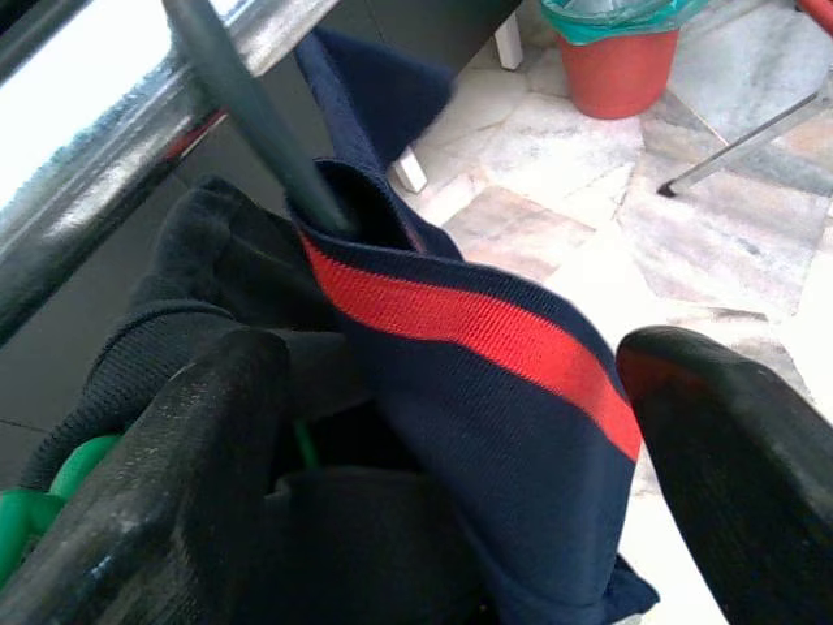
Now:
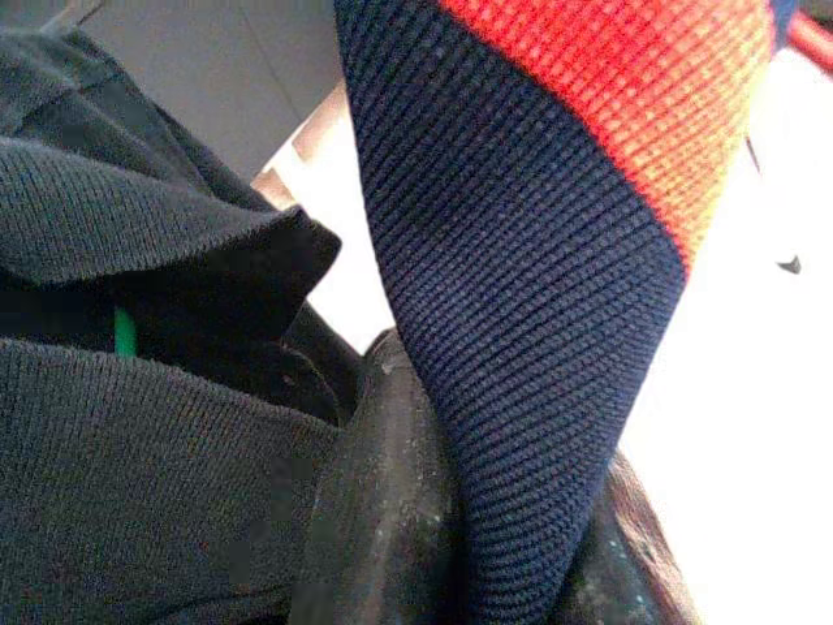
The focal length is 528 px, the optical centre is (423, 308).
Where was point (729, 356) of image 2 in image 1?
out of view
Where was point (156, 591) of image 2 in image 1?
out of view
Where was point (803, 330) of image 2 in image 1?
out of view
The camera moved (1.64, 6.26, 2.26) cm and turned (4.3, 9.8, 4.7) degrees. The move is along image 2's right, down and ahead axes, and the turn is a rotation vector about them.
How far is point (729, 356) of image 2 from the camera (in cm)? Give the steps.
Match in image 1: out of view, so can't triangulate
Depth ≈ 74.2 cm
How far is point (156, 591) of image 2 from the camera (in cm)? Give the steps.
Match in image 1: out of view, so can't triangulate
Depth ≈ 7.7 cm
